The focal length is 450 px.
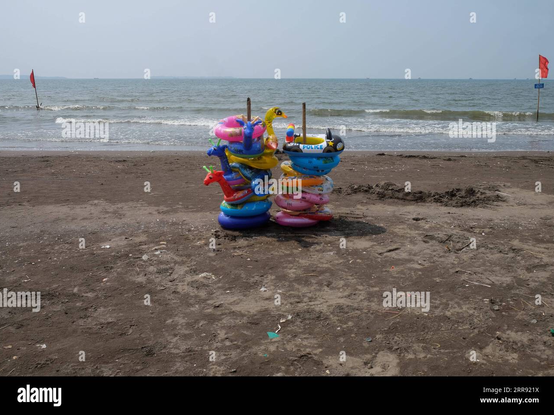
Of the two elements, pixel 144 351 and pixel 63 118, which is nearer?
pixel 144 351

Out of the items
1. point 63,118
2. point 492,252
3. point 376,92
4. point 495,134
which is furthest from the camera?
point 376,92

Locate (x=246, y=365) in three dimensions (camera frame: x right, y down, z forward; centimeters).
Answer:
(-29, 148, 423)

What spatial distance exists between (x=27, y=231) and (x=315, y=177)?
198 inches

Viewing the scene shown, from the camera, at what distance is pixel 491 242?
703 cm

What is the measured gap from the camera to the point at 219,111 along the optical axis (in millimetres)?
32104

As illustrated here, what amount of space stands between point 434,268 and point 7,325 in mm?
5283

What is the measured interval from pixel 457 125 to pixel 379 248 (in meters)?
20.0

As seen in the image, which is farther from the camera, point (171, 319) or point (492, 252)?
point (492, 252)

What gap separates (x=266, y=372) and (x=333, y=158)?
4379mm

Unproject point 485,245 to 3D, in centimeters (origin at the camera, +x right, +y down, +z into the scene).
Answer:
(318, 59, 691)

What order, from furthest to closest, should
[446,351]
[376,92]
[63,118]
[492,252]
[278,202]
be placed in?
[376,92] → [63,118] → [278,202] → [492,252] → [446,351]

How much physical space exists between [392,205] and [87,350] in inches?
253

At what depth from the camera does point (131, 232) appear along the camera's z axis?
7.73 m

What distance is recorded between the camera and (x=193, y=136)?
20.5 metres

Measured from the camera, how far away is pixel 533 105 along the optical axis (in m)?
35.6

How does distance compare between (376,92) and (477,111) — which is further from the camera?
(376,92)

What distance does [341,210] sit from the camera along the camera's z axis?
29.1ft

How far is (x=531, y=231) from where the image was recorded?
751 centimetres

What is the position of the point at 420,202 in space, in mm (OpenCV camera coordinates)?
(2938, -102, 9266)

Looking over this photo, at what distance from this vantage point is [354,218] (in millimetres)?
8356

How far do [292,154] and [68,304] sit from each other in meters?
4.09
